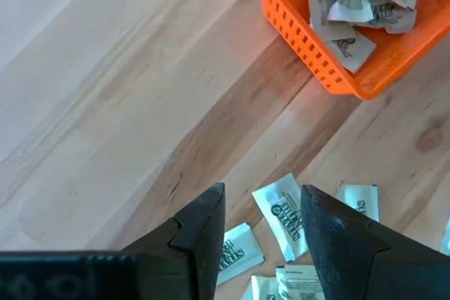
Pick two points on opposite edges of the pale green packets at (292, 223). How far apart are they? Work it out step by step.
True span: about 6.1 cm
Opposite edges: (271, 183), (307, 251)
Apparent span = sqrt((307 - 271)^2 + (251 - 183)^2) = 77 px
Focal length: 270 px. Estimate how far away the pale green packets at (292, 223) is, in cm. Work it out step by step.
Distance = focal length * true span / apparent span = 270 * 6.1 / 77 = 21.4 cm
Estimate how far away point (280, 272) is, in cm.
20.8
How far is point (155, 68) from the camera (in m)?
0.21
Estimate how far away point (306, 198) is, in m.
0.10
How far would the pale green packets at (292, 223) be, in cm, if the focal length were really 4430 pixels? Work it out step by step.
Distance = focal length * true span / apparent span = 4430 * 6.1 / 77 = 350.9 cm
